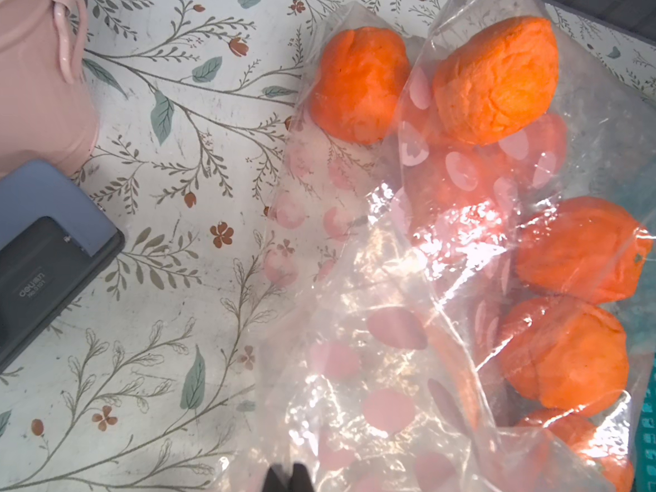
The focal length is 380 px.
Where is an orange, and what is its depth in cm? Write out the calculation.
Location: (494, 81)
Edge pixels: (477, 34), (523, 127)
Size in pixels = √((523 - 477)² + (127 - 34)²) = 104 px
Physical size ≈ 5.5 cm
Depth = focal length × physical size / size in pixels = 380 × 5.5 / 104 = 20.1 cm
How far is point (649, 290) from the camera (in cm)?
25.1
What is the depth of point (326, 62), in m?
0.26
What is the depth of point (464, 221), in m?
0.23
